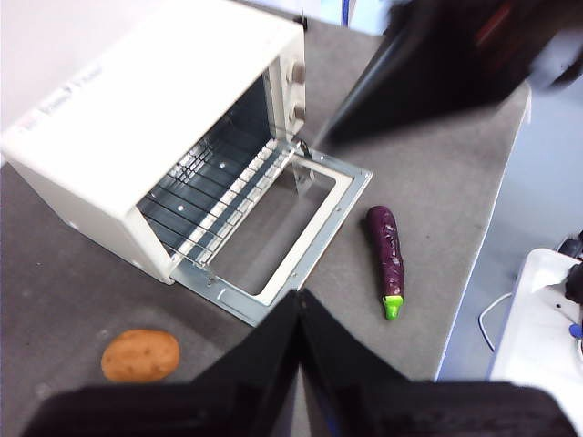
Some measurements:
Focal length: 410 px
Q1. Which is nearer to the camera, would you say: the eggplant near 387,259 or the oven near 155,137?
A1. oven

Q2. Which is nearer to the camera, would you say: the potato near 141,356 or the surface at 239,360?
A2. surface at 239,360

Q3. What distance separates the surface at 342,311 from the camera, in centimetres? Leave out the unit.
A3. 56.8

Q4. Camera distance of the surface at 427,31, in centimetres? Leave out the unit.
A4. 16.6

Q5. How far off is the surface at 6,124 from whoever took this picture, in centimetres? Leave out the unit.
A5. 69.5

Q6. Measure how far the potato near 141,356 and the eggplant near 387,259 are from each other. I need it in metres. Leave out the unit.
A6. 0.338

